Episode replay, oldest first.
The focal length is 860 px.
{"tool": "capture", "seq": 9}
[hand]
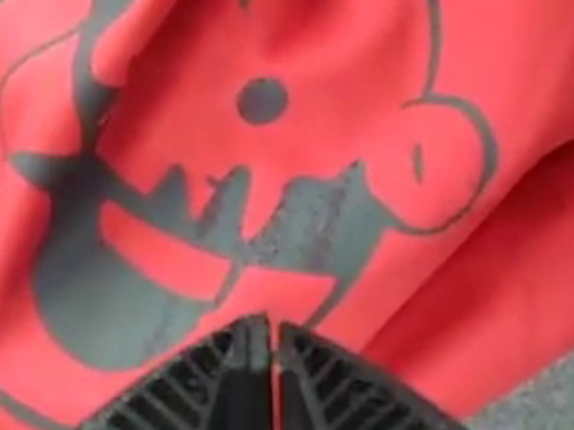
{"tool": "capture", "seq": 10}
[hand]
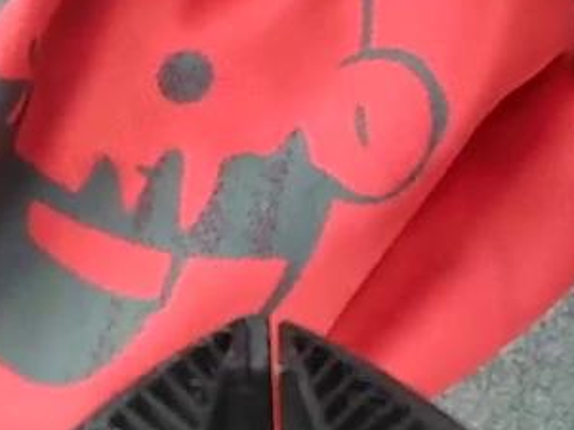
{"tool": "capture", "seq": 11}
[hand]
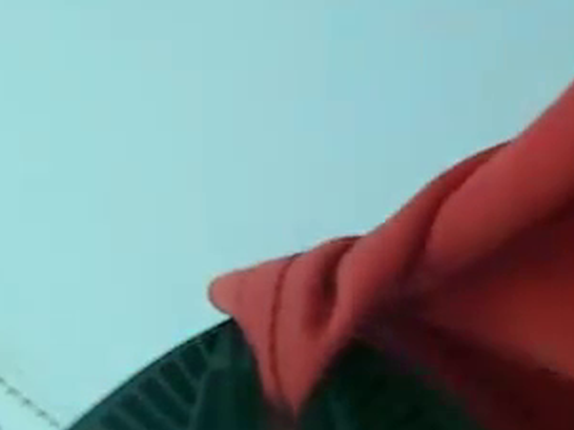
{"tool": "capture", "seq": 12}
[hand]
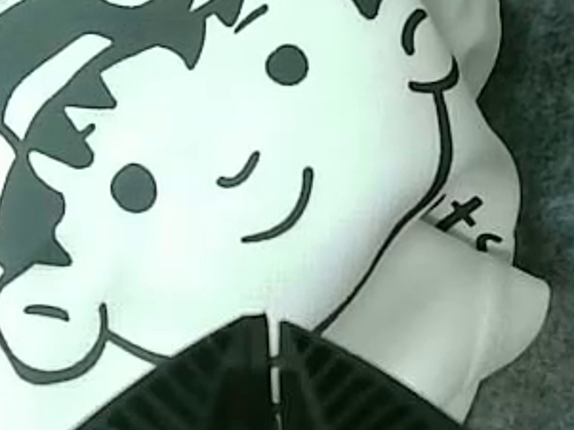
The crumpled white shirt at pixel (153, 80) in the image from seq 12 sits 195 mm from the camera.
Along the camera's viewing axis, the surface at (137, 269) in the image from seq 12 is 184 mm out.
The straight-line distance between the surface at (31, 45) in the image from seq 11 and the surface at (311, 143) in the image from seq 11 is 204 mm.
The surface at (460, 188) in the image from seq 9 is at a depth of 162 mm.
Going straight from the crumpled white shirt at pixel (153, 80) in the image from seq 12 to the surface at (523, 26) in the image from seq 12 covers 102 mm.
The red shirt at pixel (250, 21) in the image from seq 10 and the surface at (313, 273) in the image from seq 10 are 45 mm apart.
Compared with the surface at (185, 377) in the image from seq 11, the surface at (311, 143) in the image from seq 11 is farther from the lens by 472 mm.
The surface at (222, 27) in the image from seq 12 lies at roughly 196 mm from the camera.
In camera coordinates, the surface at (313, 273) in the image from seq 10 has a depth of 152 mm.
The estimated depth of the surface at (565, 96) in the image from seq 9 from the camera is 165 mm.
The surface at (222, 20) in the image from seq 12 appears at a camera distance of 197 mm.
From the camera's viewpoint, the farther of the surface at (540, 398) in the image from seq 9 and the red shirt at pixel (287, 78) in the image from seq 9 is the surface at (540, 398) in the image from seq 9.
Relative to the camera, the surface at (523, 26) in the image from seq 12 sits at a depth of 229 mm.
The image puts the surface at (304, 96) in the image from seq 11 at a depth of 582 mm.
